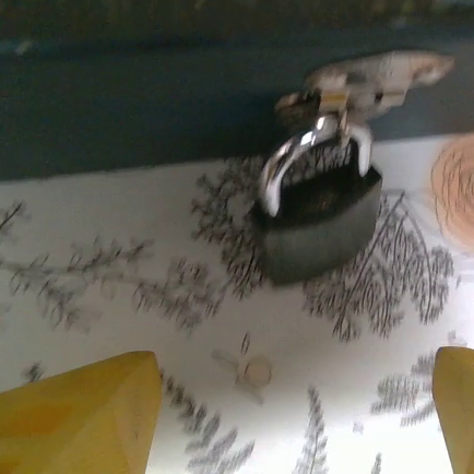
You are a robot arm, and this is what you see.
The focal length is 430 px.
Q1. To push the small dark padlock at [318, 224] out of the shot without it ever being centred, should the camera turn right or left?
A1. left

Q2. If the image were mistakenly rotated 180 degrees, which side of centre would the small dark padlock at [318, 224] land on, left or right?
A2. left

